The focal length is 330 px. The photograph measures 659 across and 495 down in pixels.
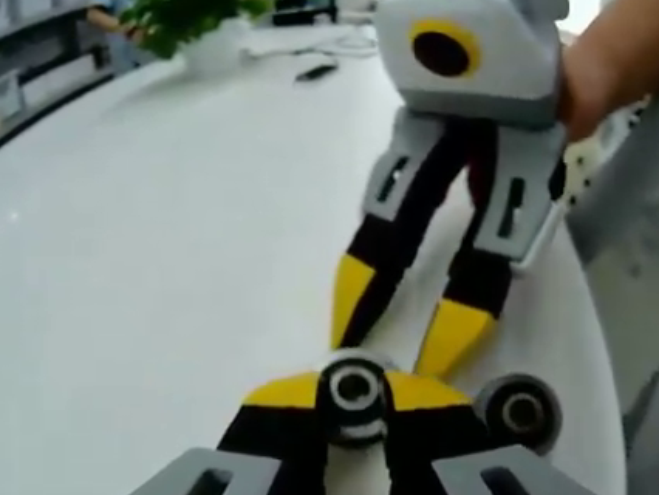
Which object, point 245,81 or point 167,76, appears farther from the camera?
point 167,76

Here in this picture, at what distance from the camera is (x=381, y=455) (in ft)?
0.385

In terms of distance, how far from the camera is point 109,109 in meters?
0.558

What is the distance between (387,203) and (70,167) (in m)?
0.449

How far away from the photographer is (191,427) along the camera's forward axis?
127 mm

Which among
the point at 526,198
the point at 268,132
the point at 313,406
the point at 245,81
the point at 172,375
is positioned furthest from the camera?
the point at 245,81

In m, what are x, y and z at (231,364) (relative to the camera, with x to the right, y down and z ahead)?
(-0.049, 0.059, 0.153)

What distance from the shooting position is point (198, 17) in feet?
1.696

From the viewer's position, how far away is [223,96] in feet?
1.618

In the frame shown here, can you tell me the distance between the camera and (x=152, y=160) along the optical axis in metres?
0.330

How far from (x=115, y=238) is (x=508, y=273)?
0.271m

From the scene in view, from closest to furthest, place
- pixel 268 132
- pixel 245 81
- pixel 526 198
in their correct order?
pixel 526 198 < pixel 268 132 < pixel 245 81

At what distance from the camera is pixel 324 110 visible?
0.404m

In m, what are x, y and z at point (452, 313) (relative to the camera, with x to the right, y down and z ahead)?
(0.047, 0.026, 0.119)

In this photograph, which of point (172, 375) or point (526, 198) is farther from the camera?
point (172, 375)

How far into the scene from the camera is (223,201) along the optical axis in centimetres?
25.7

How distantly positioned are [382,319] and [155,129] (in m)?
0.425

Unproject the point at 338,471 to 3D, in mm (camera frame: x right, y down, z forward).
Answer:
(2, 93, 113)

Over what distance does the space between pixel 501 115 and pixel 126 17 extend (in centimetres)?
74.0

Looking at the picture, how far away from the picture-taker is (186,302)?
0.600ft

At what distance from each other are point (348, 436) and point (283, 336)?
0.066 m

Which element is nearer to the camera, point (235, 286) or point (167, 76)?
point (235, 286)

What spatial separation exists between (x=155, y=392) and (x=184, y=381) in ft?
0.059
